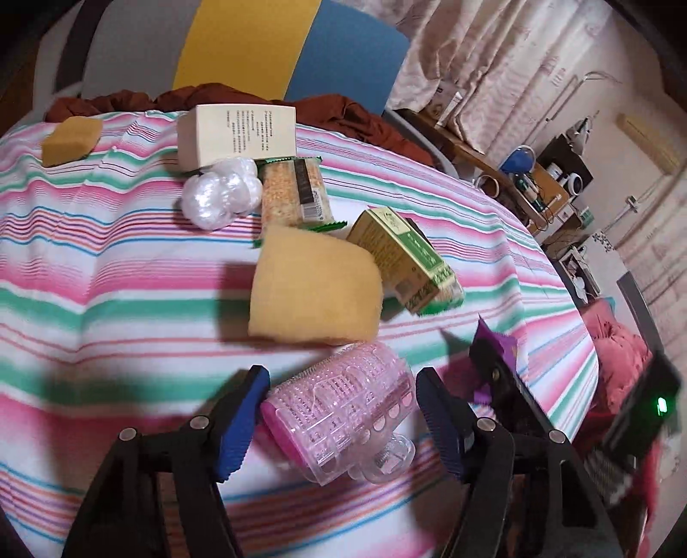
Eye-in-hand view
Operator: Identify whichever of the pink hair roller seen at (339, 407) and the yellow sponge seen at (316, 287) lies farther from the camera.
Robot: The yellow sponge.
Operator: Identify whichever of the green box seen at (403, 259) and pixel (536, 425) lies farther from the camera.
Robot: The green box seen at (403, 259).
Operator: Identify whichever of pixel (449, 169) and pixel (151, 250) lies farther from the camera.
Robot: Pixel (449, 169).
Operator: Identify whichever of pixel (156, 379) and pixel (281, 194) lies farther from the camera.
Robot: Pixel (281, 194).
Operator: Identify whichever of pixel (402, 322) and pixel (262, 500) lies farther from the camera.
Robot: Pixel (402, 322).
Operator: how far pixel (151, 250) from pixel (281, 194)
(Unit: centimetres)
Robot: 10.1 cm.
Operator: How far from the yellow sponge seen at (316, 287) is pixel (156, 379) (centimetres)?
Robot: 9.0 cm.
